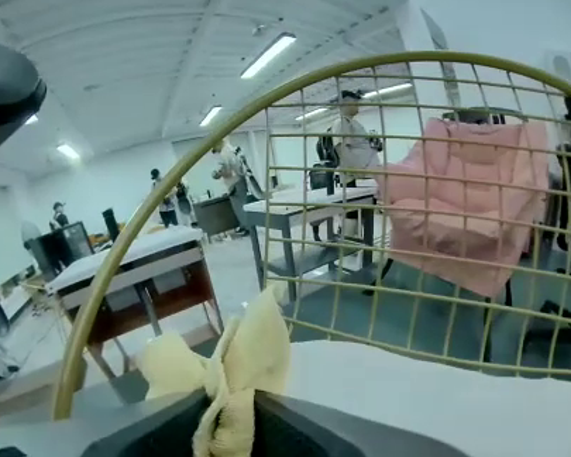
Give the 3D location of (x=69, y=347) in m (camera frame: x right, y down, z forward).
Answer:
(-0.145, 0.074, 0.080)

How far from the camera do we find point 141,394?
1.559ft

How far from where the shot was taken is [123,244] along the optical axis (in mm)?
139

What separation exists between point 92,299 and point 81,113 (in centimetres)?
443.4

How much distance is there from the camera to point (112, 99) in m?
2.657

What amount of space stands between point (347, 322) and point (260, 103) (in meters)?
0.909

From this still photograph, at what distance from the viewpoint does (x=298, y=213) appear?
1.002 meters

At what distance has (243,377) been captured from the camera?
3.27 inches

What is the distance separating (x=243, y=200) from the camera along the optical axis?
147.18 inches

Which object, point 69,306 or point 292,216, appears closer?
point 69,306

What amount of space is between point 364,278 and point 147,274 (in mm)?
1146

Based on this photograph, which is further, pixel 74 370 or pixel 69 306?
pixel 69 306

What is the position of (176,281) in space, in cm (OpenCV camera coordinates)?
(-60.5, 28.2, 105.6)

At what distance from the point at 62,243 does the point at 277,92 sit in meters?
3.444

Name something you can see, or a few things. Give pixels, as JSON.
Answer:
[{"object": "cloth", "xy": [226, 412]}]

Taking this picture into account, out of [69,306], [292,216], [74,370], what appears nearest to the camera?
[74,370]

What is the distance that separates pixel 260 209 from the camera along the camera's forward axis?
3.706 feet

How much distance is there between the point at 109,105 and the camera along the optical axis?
276.1cm
